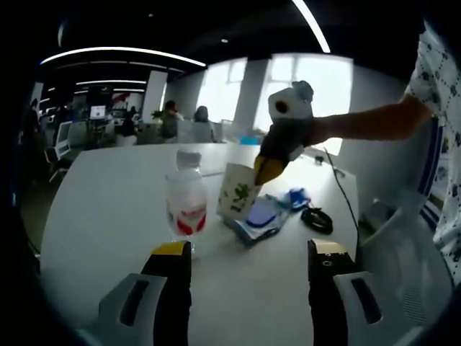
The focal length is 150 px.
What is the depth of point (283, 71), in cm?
241.9
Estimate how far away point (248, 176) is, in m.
0.23
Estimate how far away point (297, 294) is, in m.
0.18
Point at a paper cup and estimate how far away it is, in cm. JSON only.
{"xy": [238, 191], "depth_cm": 22.4}
